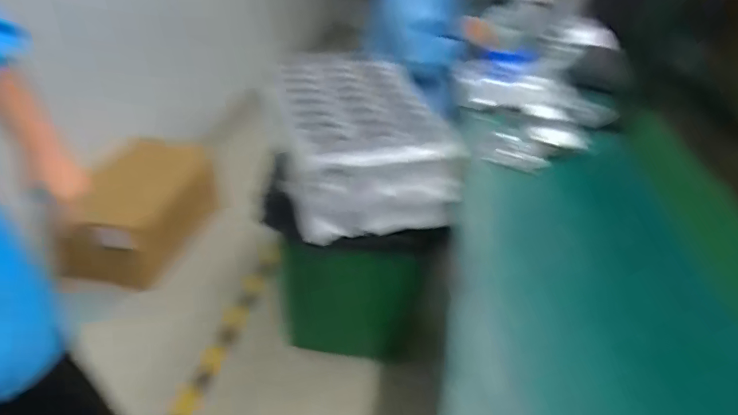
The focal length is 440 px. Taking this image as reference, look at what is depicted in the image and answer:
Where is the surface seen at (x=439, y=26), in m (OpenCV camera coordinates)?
(0.235, -0.599, 1.449)

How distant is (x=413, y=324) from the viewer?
124.7 centimetres

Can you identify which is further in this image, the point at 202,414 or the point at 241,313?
the point at 241,313

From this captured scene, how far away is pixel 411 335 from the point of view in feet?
4.102

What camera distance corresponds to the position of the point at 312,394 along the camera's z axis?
1.202 meters

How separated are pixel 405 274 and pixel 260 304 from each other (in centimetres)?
47.1

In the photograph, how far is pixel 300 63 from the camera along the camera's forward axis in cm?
109.9

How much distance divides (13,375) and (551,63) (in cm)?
129.7

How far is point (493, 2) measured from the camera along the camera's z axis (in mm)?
1695

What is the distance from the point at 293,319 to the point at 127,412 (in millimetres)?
472

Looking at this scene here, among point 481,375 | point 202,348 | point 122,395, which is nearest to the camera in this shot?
point 481,375

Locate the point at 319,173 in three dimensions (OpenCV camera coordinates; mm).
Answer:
(-88, -59, 775)

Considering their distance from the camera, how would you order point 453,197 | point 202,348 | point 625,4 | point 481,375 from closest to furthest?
point 481,375
point 453,197
point 202,348
point 625,4

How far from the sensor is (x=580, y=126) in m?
0.944

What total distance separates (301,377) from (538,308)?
2.933 feet

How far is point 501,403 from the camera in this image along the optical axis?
428mm

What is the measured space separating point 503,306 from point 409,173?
33.7 centimetres

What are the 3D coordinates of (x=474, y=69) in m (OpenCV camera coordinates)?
(0.280, -0.367, 1.160)

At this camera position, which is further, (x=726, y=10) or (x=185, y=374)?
(x=185, y=374)

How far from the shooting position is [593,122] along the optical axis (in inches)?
36.66

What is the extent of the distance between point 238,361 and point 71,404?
548 mm

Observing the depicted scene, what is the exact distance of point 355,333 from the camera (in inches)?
50.31
